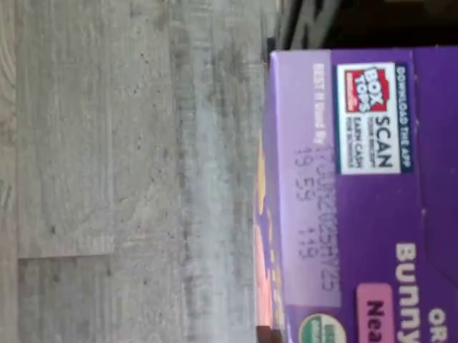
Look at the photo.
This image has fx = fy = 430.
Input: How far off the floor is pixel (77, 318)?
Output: Its height is 0.0 in.
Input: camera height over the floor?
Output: It's 15.2 in up.
